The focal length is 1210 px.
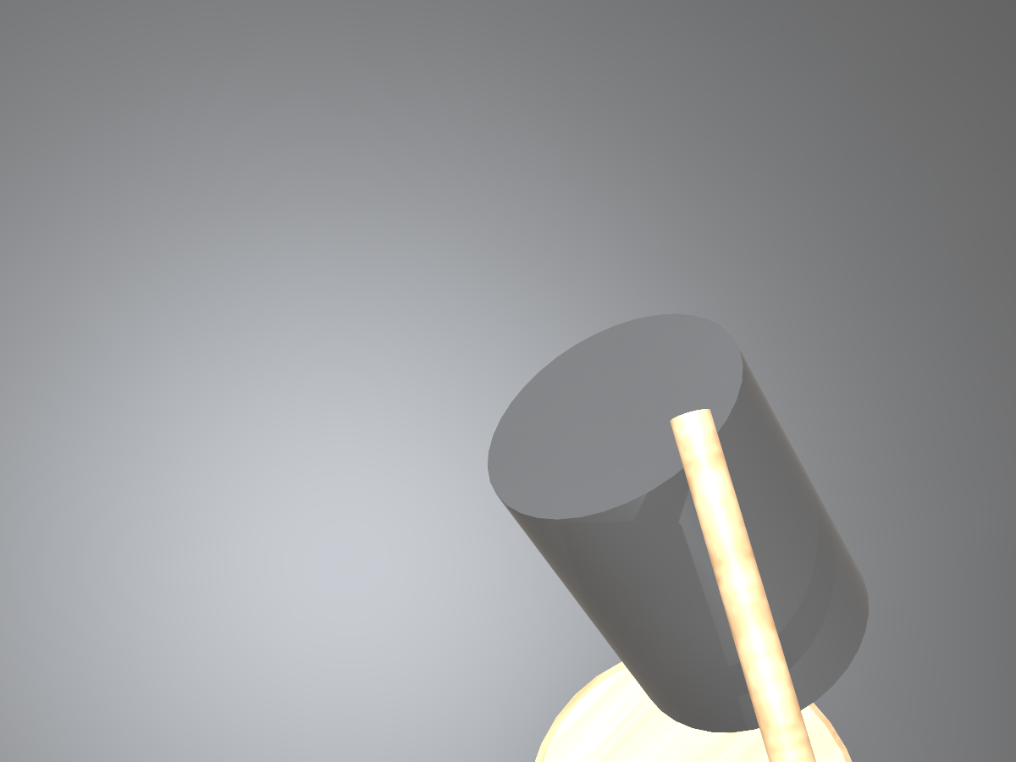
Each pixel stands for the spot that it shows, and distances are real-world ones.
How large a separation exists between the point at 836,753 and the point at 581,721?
10.1 centimetres

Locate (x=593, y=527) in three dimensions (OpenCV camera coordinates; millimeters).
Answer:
(21, 36, 298)

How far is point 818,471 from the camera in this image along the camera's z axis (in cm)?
52.6

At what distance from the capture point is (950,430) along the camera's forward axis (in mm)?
530

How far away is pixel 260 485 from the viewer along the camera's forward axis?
53.1cm

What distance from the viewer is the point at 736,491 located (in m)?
0.301

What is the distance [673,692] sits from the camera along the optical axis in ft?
1.122

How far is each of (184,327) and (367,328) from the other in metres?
0.084

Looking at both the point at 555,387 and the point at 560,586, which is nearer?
the point at 555,387

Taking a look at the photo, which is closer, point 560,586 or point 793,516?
point 793,516

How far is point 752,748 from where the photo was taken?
1.565 feet

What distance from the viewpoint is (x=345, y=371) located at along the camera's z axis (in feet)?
1.792

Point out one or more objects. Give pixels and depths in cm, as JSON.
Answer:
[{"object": "mug", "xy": [642, 524], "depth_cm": 29.6}]

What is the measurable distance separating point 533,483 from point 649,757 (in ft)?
0.683

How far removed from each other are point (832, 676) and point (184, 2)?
1.519ft

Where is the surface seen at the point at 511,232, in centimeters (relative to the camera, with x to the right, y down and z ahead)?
(0.2, -7.0, 56.6)

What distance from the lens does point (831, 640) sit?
0.335 meters

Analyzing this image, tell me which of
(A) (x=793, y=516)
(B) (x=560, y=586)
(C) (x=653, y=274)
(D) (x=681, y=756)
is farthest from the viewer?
(C) (x=653, y=274)
